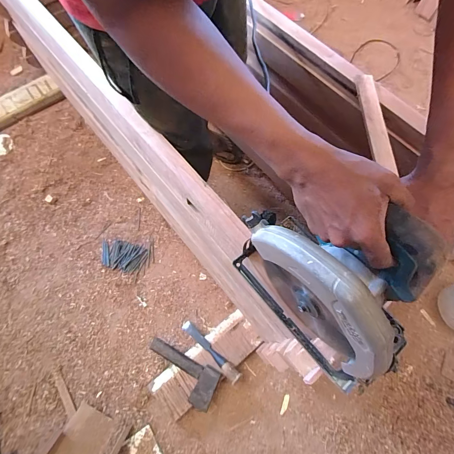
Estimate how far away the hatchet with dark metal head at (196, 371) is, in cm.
90.4
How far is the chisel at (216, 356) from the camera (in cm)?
93.9
